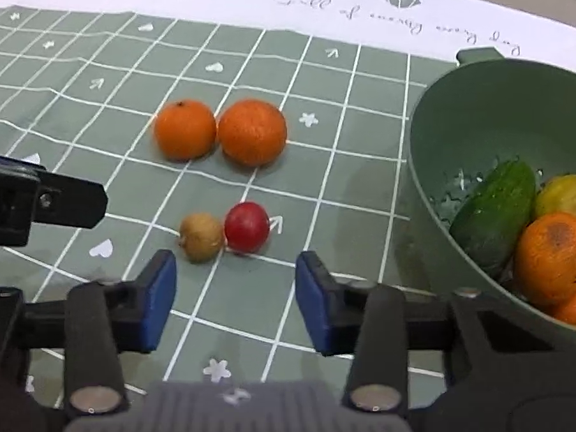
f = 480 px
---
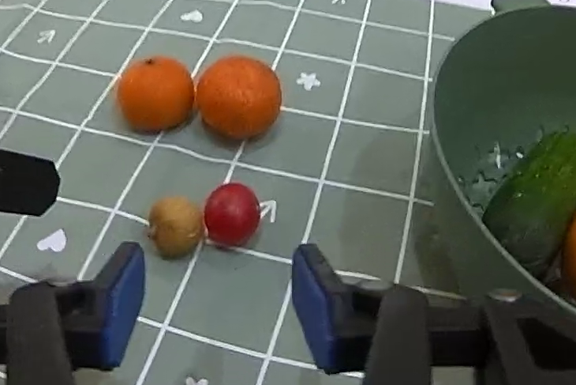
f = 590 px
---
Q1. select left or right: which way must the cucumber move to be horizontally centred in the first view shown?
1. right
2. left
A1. 2.

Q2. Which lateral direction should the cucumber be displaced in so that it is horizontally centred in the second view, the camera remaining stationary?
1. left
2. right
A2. 1.

